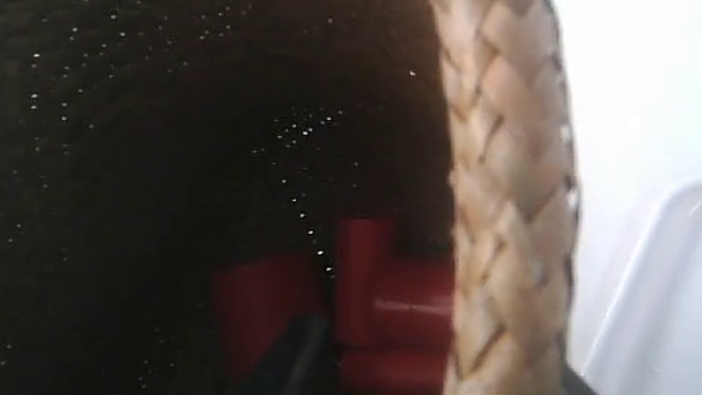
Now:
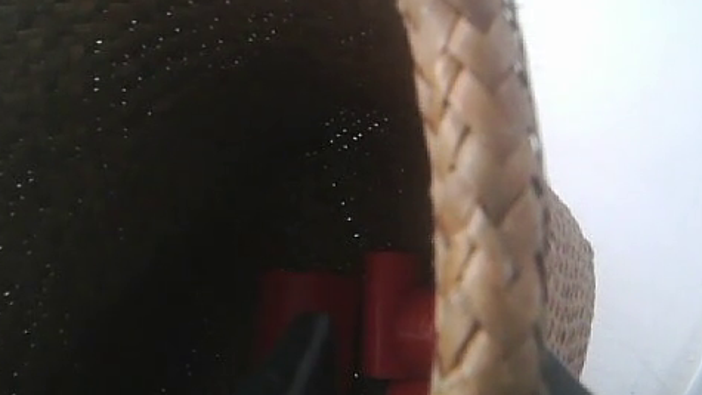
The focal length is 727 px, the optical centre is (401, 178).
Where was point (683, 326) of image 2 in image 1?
[596, 270]
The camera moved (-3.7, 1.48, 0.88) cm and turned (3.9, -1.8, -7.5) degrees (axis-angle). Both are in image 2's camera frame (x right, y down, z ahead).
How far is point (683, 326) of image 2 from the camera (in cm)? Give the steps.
Same point in image 1: (596, 270)
Lens distortion: small
Corrected for the turn = (596, 270) rotated by (-3.9, 1.8, 7.5) degrees = (606, 349)
Parallax in x = 606 − 683 = -77 px
Pixels from centre = 606 − 401 = 205 px
Depth = (focal length × move right − pixels from centre × move ahead) / parallax = (727 × (-3.7) − 205 × 0.88) / (-77) = (-2689.9 − 180.4) / (-77) = -2870.3 / (-77) = 37.3 cm
